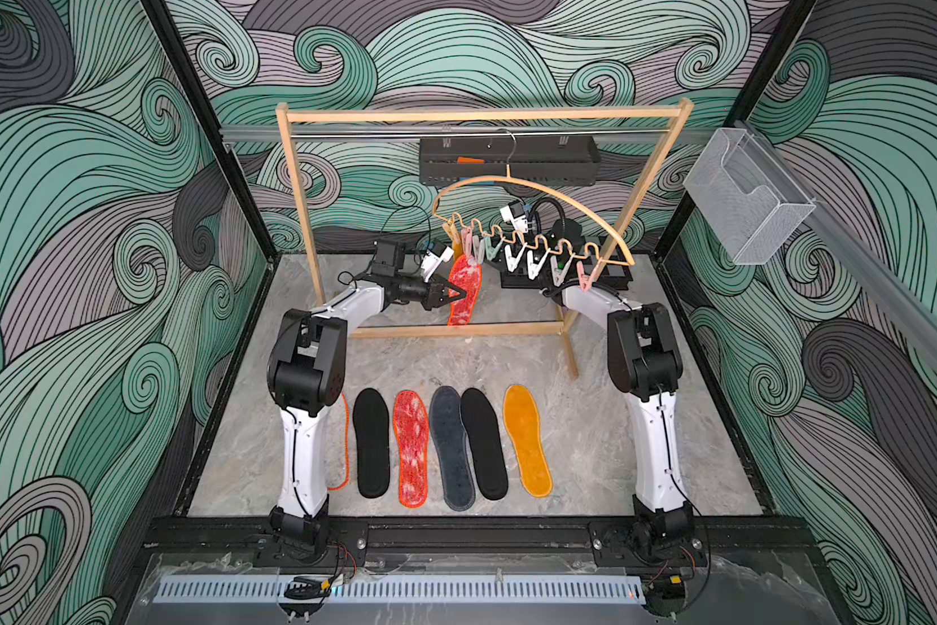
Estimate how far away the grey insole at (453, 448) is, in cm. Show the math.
Actual span ≈ 25.8 cm
Edge pixels: (442, 385), (464, 510)
Span in pixels = √((464 − 442)² + (510 − 385)²) = 127 px
Focal length ≈ 410 px
Distance = focal length × actual span ÷ span in pixels = 410 × 25.8 ÷ 127 = 83.3 cm
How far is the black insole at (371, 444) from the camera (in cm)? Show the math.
Actual span ≈ 22.7 cm
Edge pixels: (371, 389), (371, 498)
Span in pixels = 498 − 389 = 109 px
Distance = focal length × actual span ÷ span in pixels = 410 × 22.7 ÷ 109 = 85.4 cm
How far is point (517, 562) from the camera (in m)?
0.73
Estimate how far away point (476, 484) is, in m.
0.81
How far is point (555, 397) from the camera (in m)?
0.94
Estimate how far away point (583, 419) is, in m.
0.91
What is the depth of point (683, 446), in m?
0.87
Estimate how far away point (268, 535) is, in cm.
75.5
